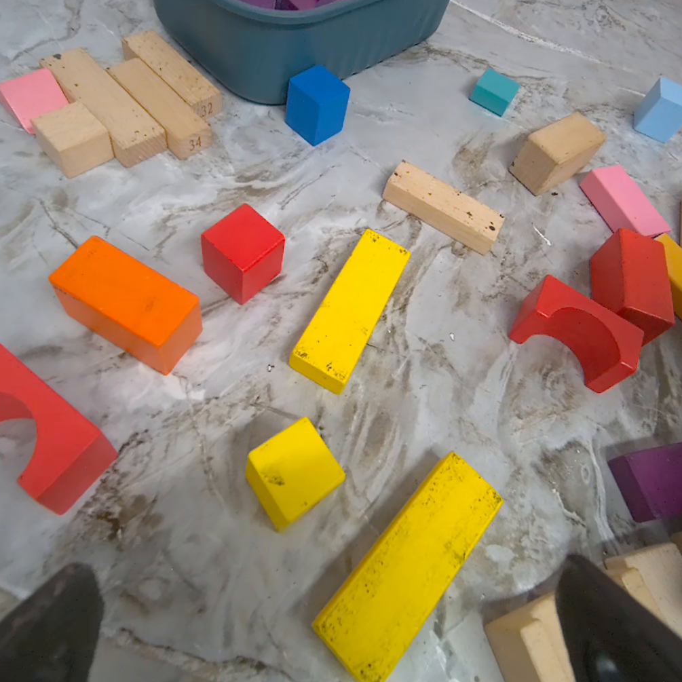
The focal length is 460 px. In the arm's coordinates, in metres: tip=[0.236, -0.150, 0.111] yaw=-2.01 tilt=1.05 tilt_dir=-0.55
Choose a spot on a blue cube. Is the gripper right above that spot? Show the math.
Blue cube: at (664, 111)
Where the gripper would land: (282, 605)
Gap right in the image ≈ 0.287 m
Gap up in the image ≈ 0.320 m
Image right, in the arm's axes = (cos(yaw), sin(yaw)) = (cos(-2.01), sin(-2.01)) = (-0.425, -0.905)
Image up, in the arm's axes = (-sin(yaw), cos(yaw)) = (0.905, -0.425)
Move = gap right · image right + gap up · image up = 0.287 · (-0.425, -0.905) + 0.320 · (0.905, -0.425) = (0.168, -0.396) m
Target = tip + move = (0.236, -0.150) + (0.168, -0.396) = (0.404, -0.546) m
Length of the move = √(0.168² + (-0.396)²) = 0.430 m
Lined up (within 0.02 m)? 0.430 ≥ 0.02, so no
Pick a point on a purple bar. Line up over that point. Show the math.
Purple bar: at (678, 479)
Where the gripper would land: (282, 605)
Gap right in the image ≈ 0.183 m
Gap up in the image ≈ 0.047 m
Image right, in the arm's axes = (cos(yaw), sin(yaw)) = (cos(-2.01), sin(-2.01)) = (-0.425, -0.905)
Image up, in the arm's axes = (-sin(yaw), cos(yaw)) = (0.905, -0.425)
Move = gap right · image right + gap up · image up = 0.183 · (-0.425, -0.905) + 0.047 · (0.905, -0.425) = (-0.035, -0.186) m
Target = tip + move = (0.236, -0.150) + (-0.035, -0.186) = (0.201, -0.336) m
Length of the move = √((-0.035)² + (-0.186)²) = 0.189 m
Lined up before moving (within 0.02 m)? 0.189 ≥ 0.02, so no
